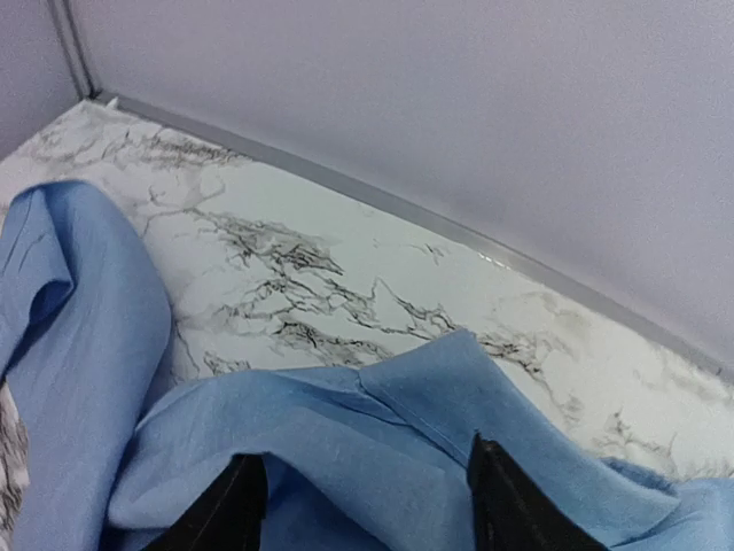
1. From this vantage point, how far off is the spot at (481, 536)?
~8.5 centimeters
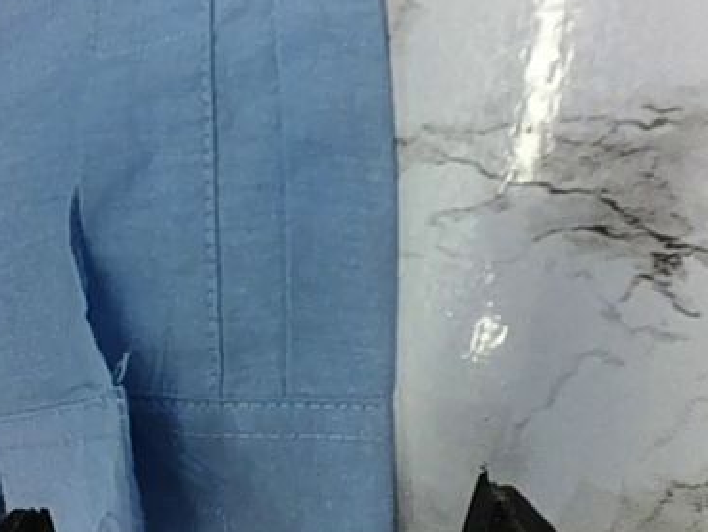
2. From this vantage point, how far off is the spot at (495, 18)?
~12.1 centimeters
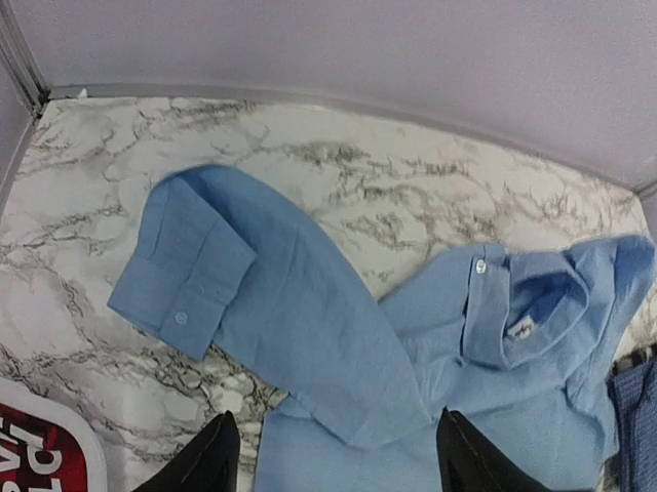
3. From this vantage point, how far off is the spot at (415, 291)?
~32.0 centimeters
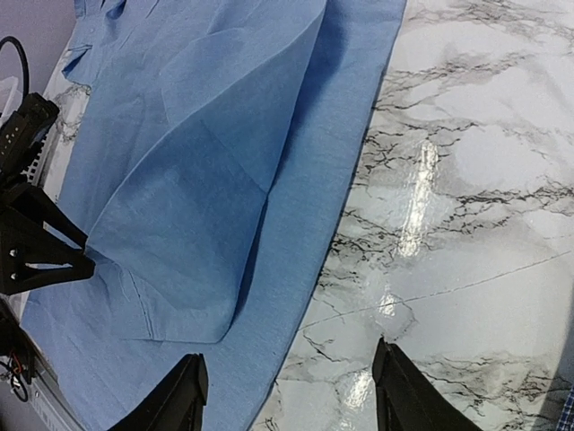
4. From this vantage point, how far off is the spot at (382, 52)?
~19.5 centimeters
